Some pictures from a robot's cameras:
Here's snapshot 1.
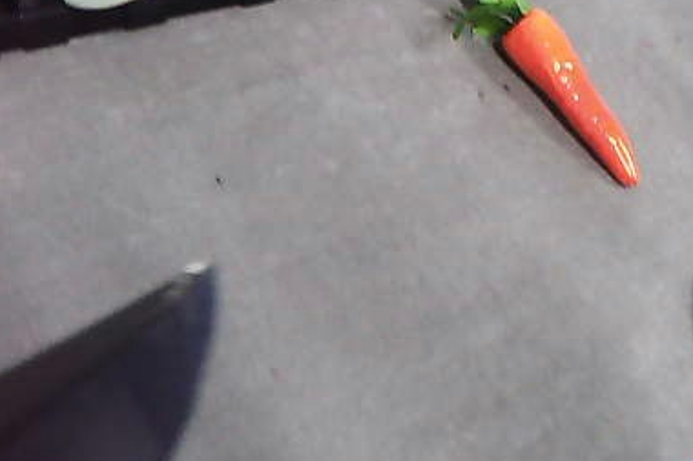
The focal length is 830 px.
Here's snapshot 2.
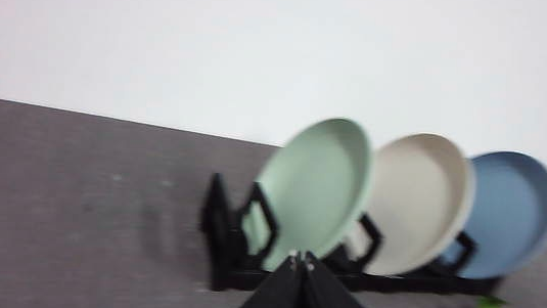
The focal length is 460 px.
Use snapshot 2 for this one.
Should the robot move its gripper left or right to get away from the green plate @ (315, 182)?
left
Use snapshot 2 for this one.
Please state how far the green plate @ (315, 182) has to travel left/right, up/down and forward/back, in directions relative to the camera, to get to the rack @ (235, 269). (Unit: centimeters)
left: 9.1cm, down: 9.7cm and back: 5.3cm
